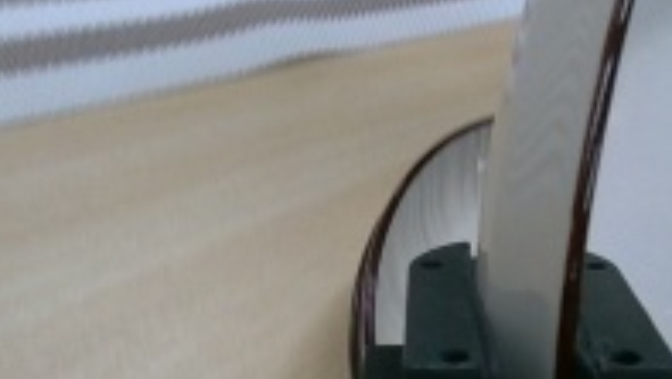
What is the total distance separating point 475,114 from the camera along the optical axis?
0.269 meters

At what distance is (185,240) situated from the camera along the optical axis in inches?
7.44

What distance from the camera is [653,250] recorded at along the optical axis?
0.161 meters

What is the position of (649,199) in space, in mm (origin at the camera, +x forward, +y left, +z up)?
(160, -71, -2)

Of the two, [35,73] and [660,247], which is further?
[35,73]

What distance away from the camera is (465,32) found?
298mm

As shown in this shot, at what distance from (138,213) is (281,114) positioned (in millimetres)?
58

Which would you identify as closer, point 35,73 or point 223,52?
point 35,73

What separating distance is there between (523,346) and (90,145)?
14.5 centimetres

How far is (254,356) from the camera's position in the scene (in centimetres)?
17.6

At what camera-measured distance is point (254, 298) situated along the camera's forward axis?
0.611ft

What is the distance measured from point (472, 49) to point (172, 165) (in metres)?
0.141

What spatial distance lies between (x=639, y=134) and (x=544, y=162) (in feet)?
0.296

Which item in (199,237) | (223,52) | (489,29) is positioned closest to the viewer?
(199,237)

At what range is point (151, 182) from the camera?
0.196 m

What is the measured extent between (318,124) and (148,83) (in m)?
0.050

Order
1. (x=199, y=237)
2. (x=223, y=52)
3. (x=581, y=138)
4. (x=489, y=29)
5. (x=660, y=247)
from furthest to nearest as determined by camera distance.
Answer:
(x=489, y=29) > (x=223, y=52) > (x=199, y=237) > (x=660, y=247) > (x=581, y=138)

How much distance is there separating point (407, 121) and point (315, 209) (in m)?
0.057

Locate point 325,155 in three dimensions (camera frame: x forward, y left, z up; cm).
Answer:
(22.6, 0.2, 1.0)

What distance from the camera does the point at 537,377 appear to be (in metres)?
0.076

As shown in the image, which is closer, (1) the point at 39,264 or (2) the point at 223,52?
(1) the point at 39,264

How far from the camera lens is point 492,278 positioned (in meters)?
0.085

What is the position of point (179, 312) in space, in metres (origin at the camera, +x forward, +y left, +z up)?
(0.176, 0.035, -0.029)
